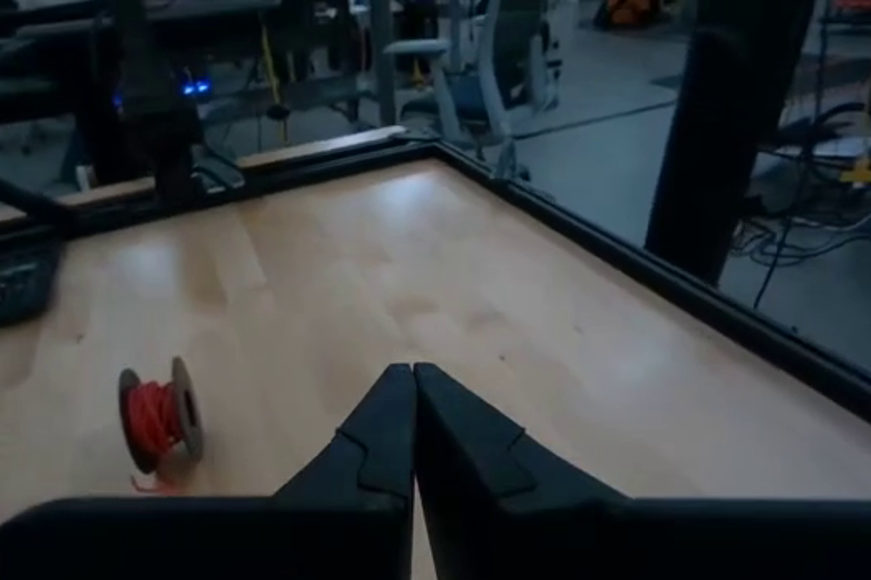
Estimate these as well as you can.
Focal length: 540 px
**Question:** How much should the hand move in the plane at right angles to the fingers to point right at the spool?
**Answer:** 4.8 inches to the left and 5.6 inches down.

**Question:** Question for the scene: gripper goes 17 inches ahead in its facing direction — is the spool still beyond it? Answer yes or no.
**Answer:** No.

